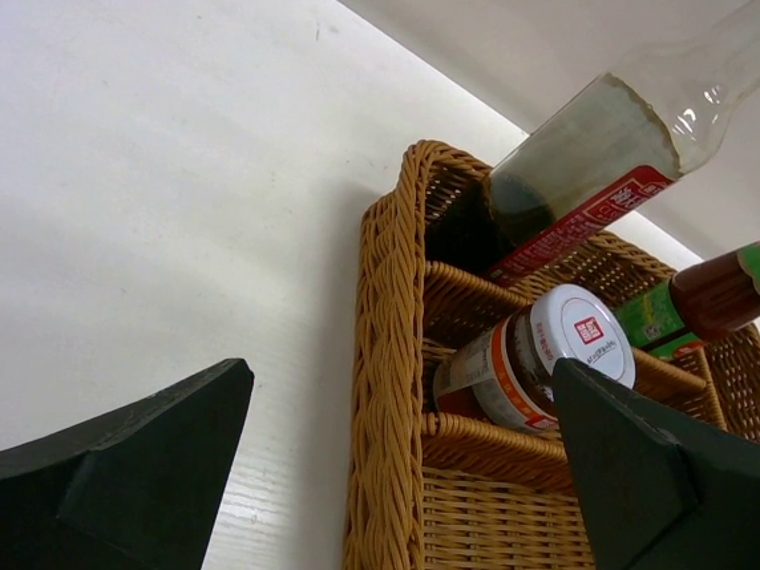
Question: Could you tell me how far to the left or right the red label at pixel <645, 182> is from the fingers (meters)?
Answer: 0.11 meters right.

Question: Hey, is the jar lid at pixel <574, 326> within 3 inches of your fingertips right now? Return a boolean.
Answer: False

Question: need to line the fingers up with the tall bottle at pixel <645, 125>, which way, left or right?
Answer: Right.

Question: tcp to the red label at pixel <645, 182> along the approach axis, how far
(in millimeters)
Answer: 115 millimeters.

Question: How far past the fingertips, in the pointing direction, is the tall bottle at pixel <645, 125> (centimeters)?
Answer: 13 centimeters.

